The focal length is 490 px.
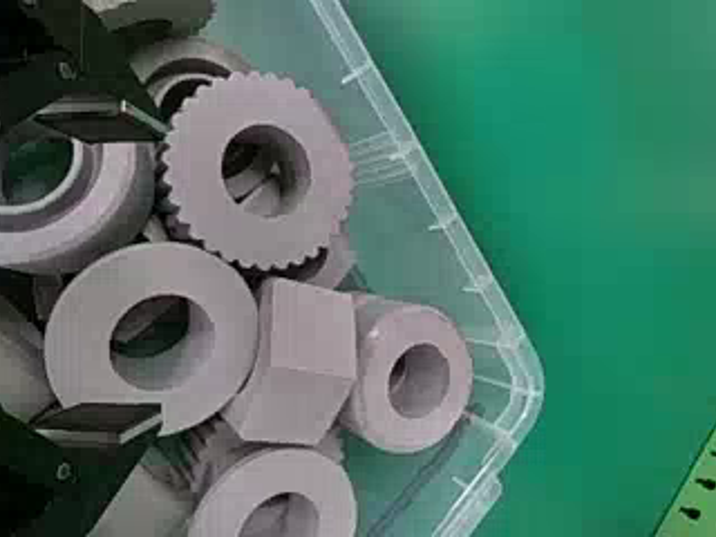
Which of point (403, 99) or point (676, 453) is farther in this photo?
point (676, 453)

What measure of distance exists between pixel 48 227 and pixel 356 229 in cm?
19.6

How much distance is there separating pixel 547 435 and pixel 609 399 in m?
0.115

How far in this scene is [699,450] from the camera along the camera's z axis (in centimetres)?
68.0

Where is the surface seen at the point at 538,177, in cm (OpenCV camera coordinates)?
(20.0, -10.1, 52.8)

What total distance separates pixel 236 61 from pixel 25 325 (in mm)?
194

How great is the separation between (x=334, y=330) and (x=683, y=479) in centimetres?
67.6

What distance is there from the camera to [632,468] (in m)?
0.606

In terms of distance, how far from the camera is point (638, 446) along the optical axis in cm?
61.2

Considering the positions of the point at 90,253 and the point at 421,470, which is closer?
the point at 90,253

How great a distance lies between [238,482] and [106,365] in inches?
3.69

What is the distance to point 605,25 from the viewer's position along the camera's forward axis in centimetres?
58.0

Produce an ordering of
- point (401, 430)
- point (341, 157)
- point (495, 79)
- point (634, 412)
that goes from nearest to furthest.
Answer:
point (341, 157) < point (401, 430) < point (495, 79) < point (634, 412)

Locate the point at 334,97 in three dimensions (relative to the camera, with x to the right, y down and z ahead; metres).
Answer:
(-0.013, -0.097, 0.274)

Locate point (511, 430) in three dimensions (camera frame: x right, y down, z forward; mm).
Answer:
(101, 107, 313)

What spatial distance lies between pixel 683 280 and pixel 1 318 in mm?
758

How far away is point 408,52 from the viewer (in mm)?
453

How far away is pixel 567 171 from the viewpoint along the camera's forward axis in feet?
1.799

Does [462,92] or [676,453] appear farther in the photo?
[676,453]

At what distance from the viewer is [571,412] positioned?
0.552 meters

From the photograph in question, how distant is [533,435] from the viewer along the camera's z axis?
52.2 centimetres

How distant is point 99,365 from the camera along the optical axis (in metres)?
0.229

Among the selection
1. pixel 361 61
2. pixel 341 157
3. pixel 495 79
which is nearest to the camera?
pixel 361 61
